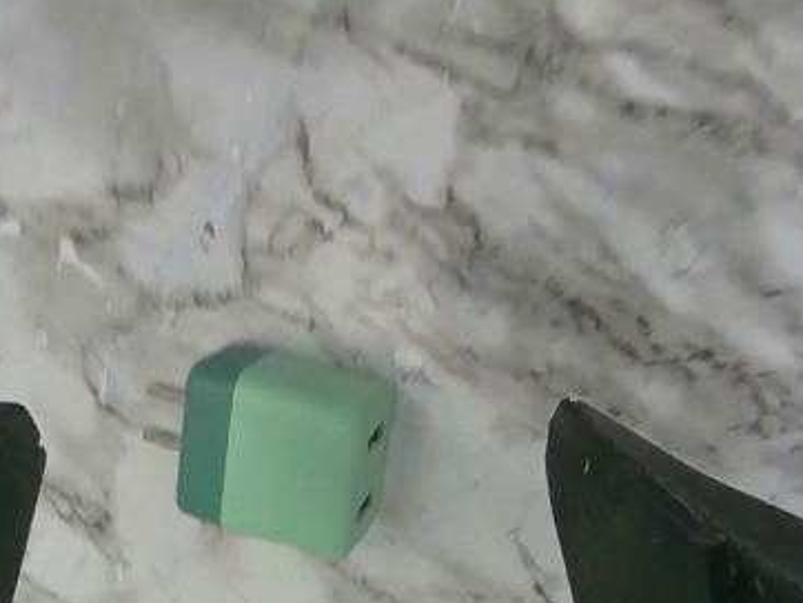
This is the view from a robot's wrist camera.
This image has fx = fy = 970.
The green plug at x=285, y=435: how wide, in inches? 1.9 in.
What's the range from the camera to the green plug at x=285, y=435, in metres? 0.222 m.
